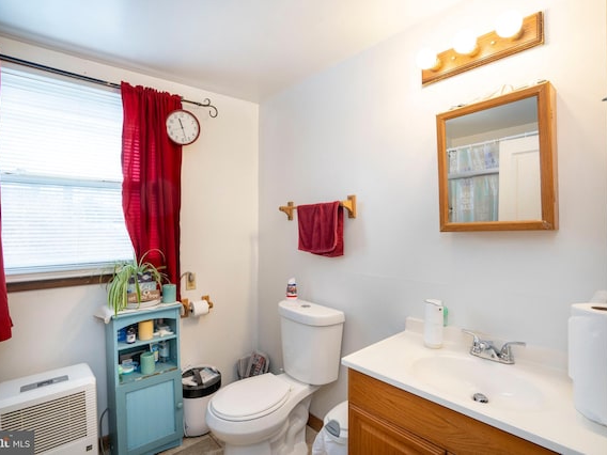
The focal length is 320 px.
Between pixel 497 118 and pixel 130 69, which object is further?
pixel 130 69

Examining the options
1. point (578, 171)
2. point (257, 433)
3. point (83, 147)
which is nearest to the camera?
point (578, 171)

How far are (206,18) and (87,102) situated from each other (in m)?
0.91

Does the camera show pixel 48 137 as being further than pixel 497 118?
Yes

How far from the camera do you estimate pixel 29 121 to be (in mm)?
1705

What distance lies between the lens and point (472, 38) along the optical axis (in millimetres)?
1328

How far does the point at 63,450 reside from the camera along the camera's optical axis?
5.02 feet

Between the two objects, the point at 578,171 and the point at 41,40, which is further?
the point at 41,40

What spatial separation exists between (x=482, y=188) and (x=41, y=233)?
2.19 meters

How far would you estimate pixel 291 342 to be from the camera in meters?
1.90

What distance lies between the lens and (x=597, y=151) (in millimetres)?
1082

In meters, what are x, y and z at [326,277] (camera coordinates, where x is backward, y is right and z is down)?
(-2.02, 0.14, 0.31)

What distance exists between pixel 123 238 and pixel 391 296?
1.62 m

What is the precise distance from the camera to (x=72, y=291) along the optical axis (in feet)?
5.95

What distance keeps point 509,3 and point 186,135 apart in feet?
5.98

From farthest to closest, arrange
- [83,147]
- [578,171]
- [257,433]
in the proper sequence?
1. [83,147]
2. [257,433]
3. [578,171]

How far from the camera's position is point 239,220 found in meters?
2.50

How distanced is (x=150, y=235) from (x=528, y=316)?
197 cm

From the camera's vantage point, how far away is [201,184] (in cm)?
229

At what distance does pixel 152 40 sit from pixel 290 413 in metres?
2.18

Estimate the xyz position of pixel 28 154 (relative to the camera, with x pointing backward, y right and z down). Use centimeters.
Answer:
(-170, -146, -39)

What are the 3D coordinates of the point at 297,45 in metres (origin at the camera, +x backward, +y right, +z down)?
(-1.77, -0.03, -1.01)

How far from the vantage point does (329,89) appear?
2019 mm
